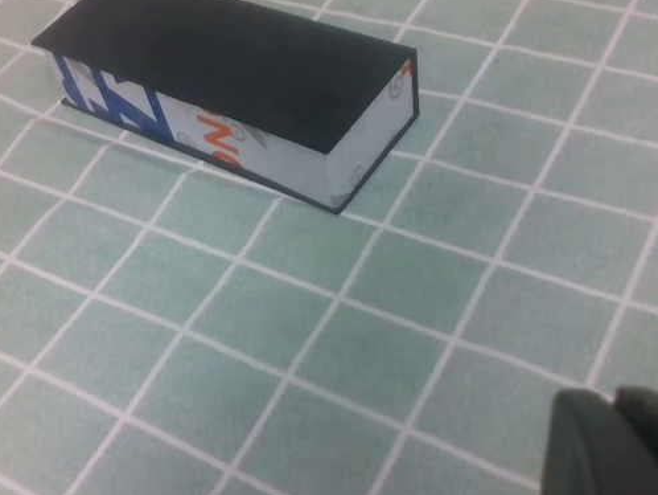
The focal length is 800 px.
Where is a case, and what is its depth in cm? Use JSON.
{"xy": [223, 57], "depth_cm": 36.2}
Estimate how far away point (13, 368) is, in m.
0.327
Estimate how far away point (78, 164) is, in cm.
39.0
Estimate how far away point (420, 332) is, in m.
0.302
